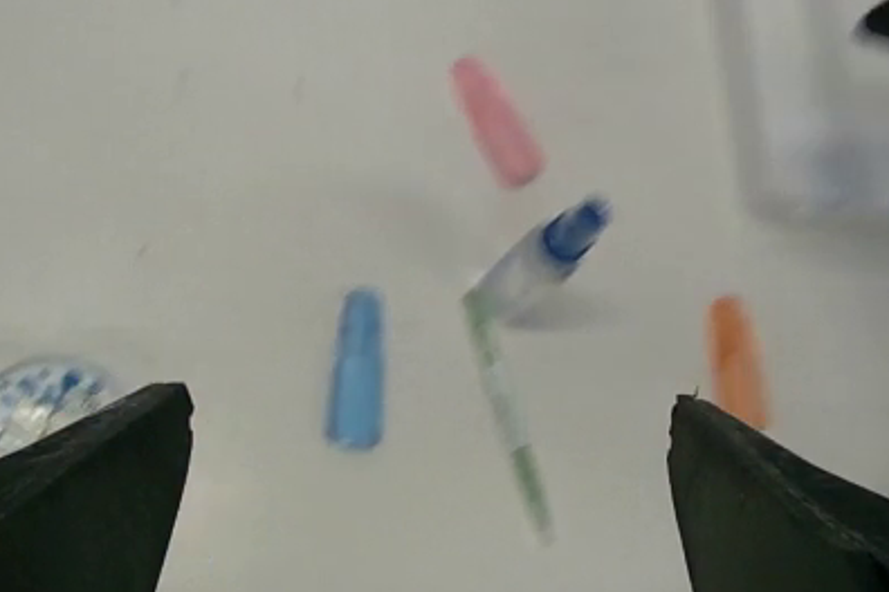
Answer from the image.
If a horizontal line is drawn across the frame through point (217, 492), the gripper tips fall above it.
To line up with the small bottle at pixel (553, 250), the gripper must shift right.
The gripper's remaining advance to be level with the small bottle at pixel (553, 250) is 205 mm.
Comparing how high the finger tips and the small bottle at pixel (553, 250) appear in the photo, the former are lower.
